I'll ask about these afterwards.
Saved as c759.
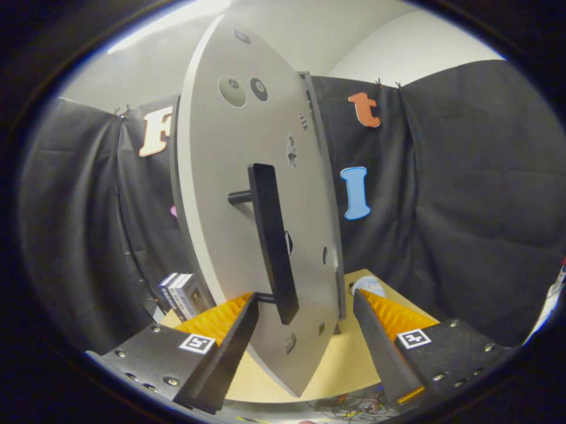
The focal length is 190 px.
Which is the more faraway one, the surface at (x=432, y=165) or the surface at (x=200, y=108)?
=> The surface at (x=432, y=165).
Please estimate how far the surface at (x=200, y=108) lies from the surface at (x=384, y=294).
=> 90.9 cm.
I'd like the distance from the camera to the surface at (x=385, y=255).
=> 100.1 cm.
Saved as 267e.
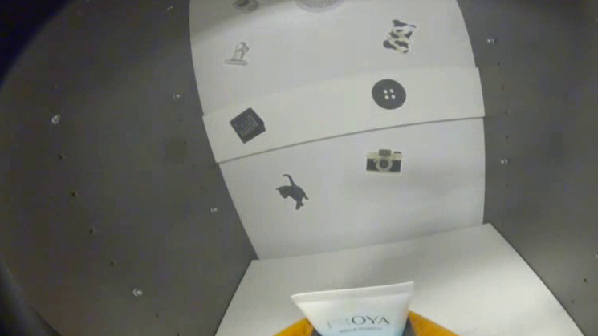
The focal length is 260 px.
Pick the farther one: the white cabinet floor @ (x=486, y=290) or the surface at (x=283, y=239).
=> The surface at (x=283, y=239).
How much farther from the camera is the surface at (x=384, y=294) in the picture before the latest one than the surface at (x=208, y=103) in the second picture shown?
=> 36.3 cm.
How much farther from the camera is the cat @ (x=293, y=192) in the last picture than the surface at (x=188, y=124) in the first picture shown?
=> 22.2 cm.
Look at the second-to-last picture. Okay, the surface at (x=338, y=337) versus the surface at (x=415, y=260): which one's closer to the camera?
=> The surface at (x=338, y=337).
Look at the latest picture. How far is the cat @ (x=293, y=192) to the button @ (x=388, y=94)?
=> 18.2 cm.
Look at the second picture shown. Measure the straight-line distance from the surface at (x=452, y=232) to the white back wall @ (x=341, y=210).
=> 14.8 cm.
